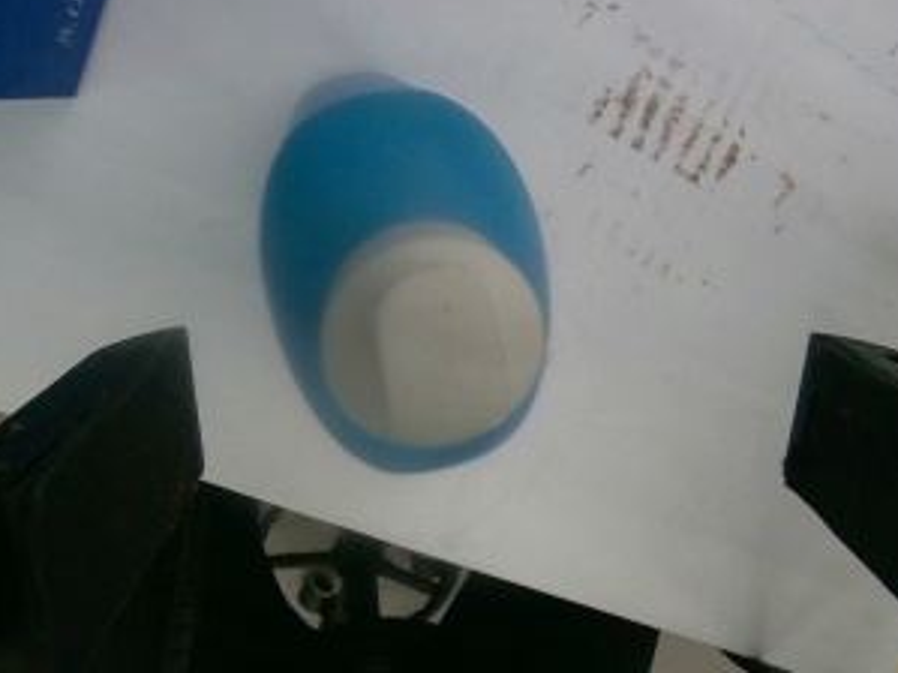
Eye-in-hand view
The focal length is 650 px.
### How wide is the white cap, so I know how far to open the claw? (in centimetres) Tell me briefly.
Something like 3.1cm.

